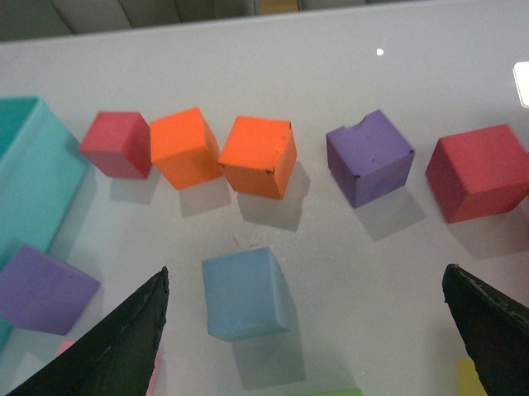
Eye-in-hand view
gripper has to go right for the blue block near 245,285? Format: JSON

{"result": false}

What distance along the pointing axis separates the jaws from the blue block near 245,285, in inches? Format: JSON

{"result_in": 4.7}

